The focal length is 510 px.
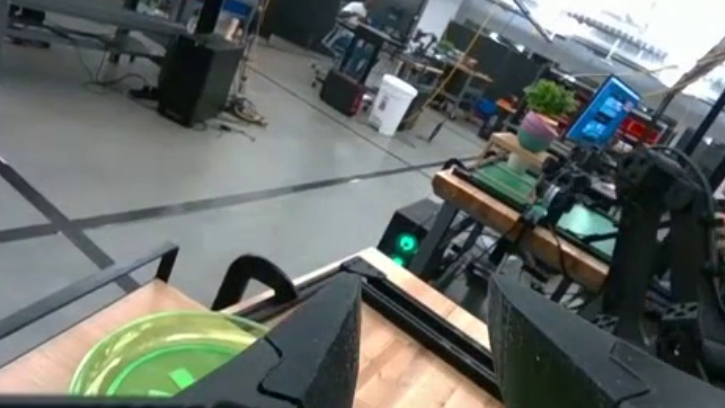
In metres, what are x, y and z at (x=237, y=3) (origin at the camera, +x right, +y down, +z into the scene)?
(-1.084, -1.745, 4.486)

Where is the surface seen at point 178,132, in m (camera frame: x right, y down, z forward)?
(-1.194, -0.463, 3.353)

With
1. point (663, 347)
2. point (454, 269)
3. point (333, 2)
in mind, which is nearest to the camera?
point (663, 347)

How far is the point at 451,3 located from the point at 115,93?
11.352 ft

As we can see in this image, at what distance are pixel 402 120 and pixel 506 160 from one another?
11.012 ft

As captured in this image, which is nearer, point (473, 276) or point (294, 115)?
point (473, 276)

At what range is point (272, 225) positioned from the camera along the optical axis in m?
2.768

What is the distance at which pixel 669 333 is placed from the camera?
55.4cm

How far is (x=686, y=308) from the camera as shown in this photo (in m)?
0.557

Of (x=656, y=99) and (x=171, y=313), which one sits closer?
(x=171, y=313)

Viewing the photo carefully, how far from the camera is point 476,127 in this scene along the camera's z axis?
5518mm

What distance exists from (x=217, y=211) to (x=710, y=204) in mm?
2381

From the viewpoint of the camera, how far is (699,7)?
4317 millimetres

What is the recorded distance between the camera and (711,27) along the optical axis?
432.4 cm

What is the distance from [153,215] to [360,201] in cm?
156.9

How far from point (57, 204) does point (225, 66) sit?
1715 millimetres

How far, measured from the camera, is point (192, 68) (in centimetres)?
335.8

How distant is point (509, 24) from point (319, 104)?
2130 mm

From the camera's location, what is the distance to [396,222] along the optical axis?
7.513 ft

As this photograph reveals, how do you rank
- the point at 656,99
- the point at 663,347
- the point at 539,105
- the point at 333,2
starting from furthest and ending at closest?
the point at 333,2 → the point at 656,99 → the point at 539,105 → the point at 663,347

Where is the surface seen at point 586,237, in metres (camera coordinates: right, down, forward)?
(0.764, 0.115, 1.698)

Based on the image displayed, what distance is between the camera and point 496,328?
0.315 ft
